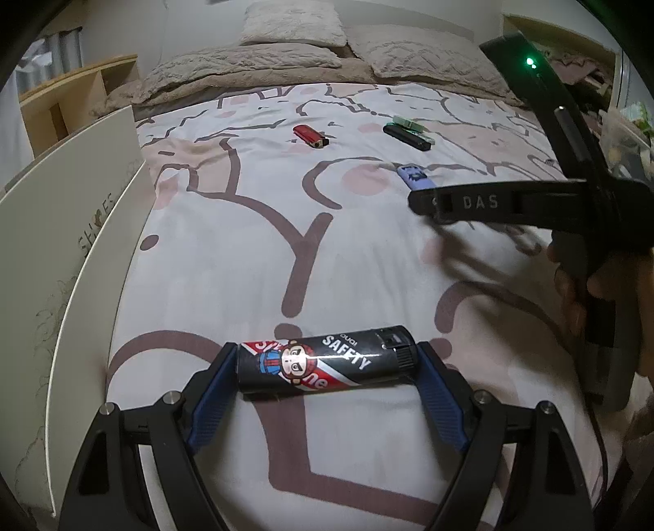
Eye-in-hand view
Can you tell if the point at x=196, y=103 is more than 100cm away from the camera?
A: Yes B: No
B

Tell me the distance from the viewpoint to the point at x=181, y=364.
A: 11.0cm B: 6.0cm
A

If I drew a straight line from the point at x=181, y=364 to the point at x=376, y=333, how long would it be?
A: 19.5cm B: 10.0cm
B

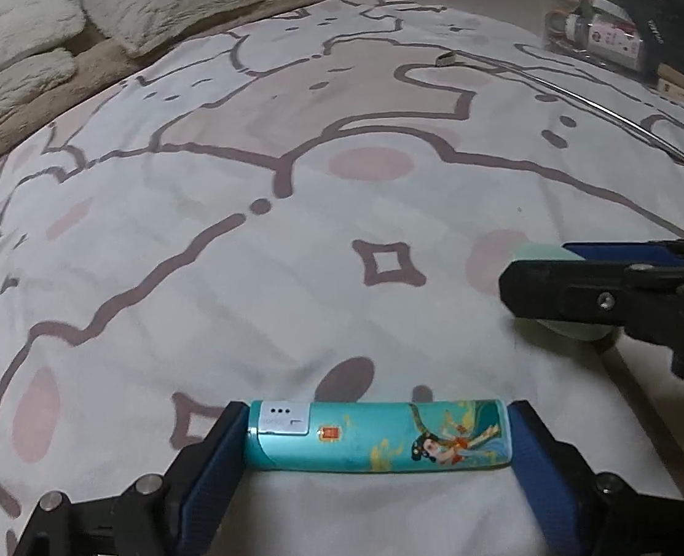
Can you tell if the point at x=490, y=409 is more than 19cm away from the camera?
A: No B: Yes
A

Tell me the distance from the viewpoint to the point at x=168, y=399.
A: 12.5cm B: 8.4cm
A

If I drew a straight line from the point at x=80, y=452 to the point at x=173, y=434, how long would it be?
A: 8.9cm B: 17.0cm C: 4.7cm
C

